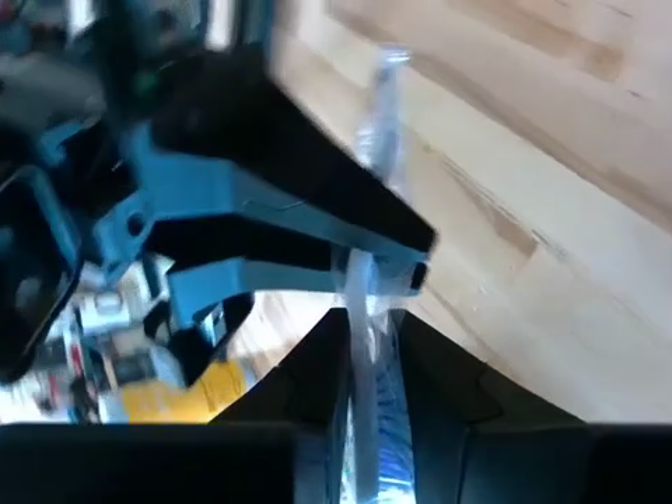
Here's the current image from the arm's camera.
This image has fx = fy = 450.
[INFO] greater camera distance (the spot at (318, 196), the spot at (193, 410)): The spot at (193, 410).
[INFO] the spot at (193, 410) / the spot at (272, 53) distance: 19.4 inches.
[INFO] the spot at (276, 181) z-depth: 4.6 inches.
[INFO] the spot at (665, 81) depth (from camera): 7.6 inches.
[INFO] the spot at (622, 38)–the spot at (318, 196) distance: 7.1 inches.
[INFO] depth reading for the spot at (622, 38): 8.1 inches.
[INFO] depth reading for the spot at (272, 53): 19.9 inches.
